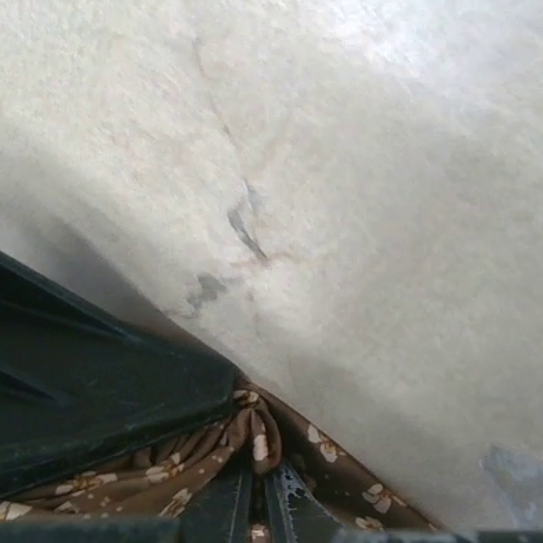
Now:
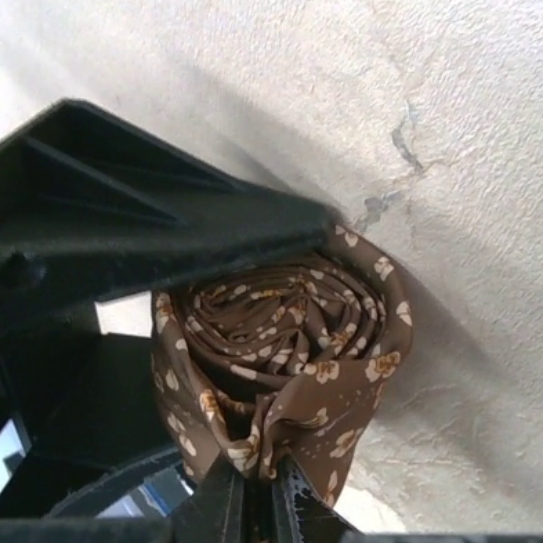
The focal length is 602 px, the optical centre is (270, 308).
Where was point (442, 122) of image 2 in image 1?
[289, 214]
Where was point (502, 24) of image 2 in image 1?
[361, 123]
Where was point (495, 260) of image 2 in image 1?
[349, 362]
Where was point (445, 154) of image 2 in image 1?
[292, 248]
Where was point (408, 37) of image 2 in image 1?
[245, 112]
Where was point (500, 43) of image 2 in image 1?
[359, 144]
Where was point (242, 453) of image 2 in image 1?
moved
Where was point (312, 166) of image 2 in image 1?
[132, 228]
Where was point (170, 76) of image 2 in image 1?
out of view
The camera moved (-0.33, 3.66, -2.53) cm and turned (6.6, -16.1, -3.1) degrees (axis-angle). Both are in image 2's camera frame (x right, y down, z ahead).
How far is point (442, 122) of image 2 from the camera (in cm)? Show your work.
Same point in image 1: (289, 214)
Lens distortion: small
With the camera's turn undone = (289, 214) rotated by (-6.6, 16.1, 3.1) degrees = (467, 287)
Parallax in y = 287 - 122 = 165 px
Pixels from centre = 287 - 308 = -21 px
Depth = (focal length × move down - pixels from centre × move ahead) / parallax = (602 × 3.66 - (-21) × (-2.53)) / 165 = (2203.32 - 53.13) / 165 = 2150.19 / 165 = 13.0 cm
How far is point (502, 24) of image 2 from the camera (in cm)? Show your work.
Same point in image 1: (361, 123)
Lens distortion: small
With the camera's turn undone = (361, 123) rotated by (-6.6, 16.1, 3.1) degrees = (550, 194)
Parallax in y = 194 - 24 = 170 px
Pixels from centre = 194 - 308 = -114 px
Depth = (focal length × move down - pixels from centre × move ahead) / parallax = (602 × 3.66 - (-114) × (-2.53)) / 170 = (2203.32 - 288.42) / 170 = 1914.9 / 170 = 11.3 cm
